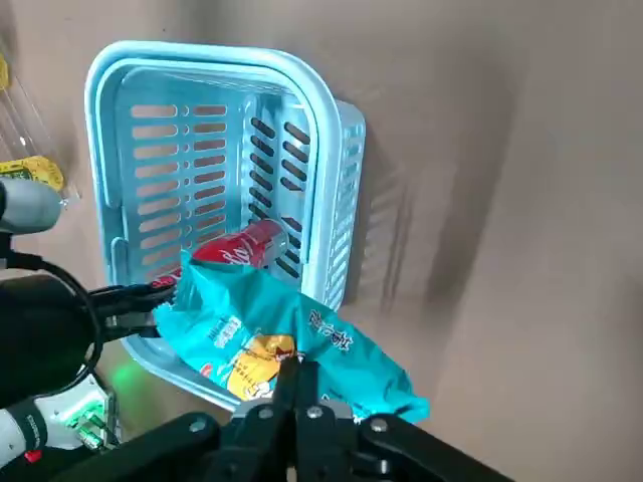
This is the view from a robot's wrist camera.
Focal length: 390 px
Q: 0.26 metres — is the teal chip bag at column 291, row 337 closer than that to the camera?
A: Yes
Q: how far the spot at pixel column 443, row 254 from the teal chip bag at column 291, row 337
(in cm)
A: 31.0 centimetres
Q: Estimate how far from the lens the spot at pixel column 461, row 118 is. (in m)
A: 0.379 metres
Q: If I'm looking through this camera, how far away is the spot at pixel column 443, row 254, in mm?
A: 429 millimetres
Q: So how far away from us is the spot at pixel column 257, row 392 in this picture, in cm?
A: 15.0 centimetres
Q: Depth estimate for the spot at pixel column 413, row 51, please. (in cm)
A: 37.9 centimetres
